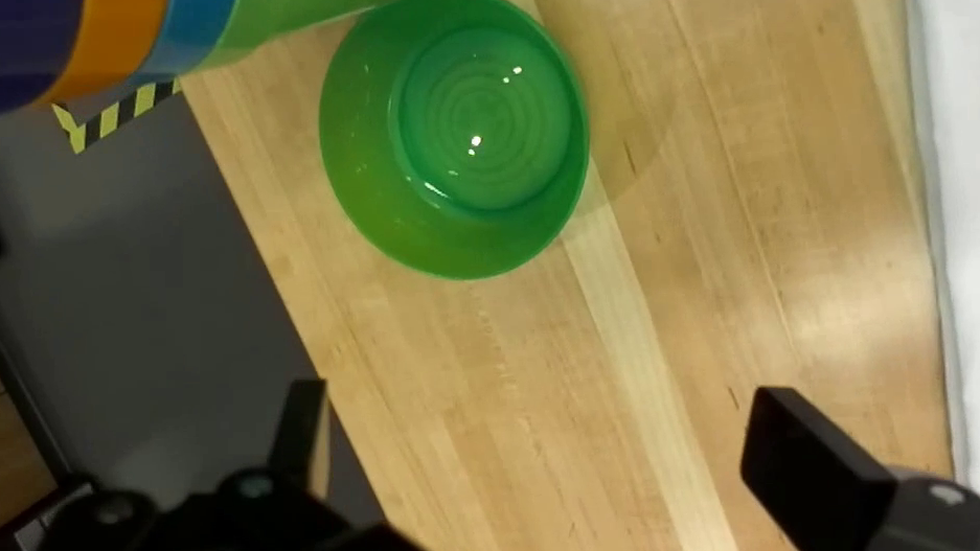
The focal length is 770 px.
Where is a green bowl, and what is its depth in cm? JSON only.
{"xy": [454, 108], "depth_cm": 35.8}
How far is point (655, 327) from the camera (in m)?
0.360
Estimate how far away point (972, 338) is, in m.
0.295
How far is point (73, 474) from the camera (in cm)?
242.7
